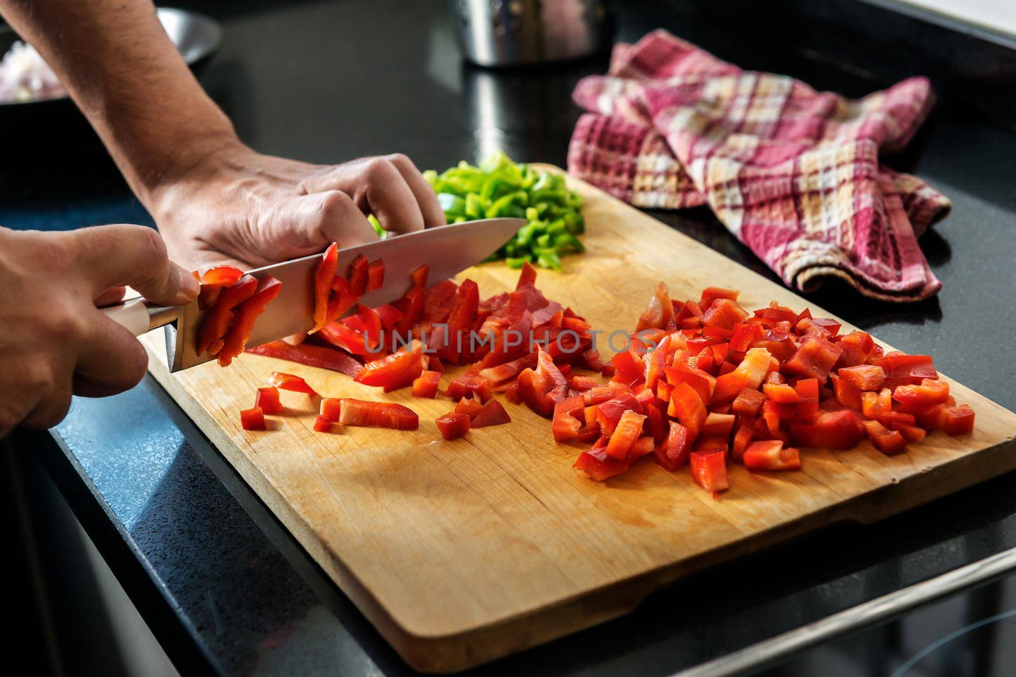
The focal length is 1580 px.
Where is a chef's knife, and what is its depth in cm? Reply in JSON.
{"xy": [299, 285], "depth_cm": 68.3}
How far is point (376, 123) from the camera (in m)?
0.996
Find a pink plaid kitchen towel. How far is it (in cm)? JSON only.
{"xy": [766, 162], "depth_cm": 85.1}
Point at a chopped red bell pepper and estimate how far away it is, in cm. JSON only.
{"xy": [310, 356], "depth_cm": 70.5}
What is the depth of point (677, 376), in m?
0.634
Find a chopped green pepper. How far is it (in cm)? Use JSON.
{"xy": [513, 201], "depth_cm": 81.4}
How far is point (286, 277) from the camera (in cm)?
67.6
